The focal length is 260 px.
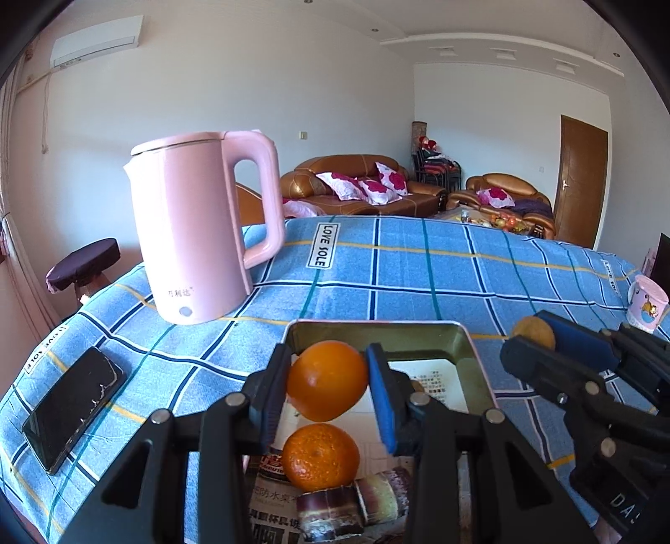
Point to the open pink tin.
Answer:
(469,335)

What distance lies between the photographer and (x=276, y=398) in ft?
0.282

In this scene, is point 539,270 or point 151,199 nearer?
point 151,199

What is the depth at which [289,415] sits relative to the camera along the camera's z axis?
174 mm

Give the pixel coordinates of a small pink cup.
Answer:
(647, 308)

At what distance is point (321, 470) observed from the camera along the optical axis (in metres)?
0.111

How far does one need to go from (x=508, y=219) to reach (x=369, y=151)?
2.201 metres

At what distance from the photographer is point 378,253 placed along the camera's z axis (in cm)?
36.4

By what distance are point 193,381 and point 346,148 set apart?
3241 millimetres

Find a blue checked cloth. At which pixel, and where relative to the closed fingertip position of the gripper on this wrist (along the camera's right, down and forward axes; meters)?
(419, 272), offset (0.125, -0.053, 0.204)

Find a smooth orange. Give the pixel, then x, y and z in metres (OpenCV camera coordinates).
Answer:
(328, 380), at (0.000, 0.039, 0.100)

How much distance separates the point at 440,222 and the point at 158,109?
2.201 metres

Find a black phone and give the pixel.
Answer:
(73, 408)

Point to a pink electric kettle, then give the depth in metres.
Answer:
(201, 234), 0.248 metres

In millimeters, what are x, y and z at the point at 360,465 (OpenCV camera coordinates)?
(22, 120, 140)

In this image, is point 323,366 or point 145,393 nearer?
point 323,366

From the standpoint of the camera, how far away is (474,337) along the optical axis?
24.0 centimetres

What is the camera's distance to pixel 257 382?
89 millimetres

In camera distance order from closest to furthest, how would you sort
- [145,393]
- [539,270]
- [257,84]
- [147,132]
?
[145,393] → [539,270] → [147,132] → [257,84]

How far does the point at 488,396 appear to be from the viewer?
134mm

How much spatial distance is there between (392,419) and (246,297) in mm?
288

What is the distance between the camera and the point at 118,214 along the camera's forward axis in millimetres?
1428

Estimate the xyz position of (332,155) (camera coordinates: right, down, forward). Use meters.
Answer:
(0.055, -1.447, 2.589)
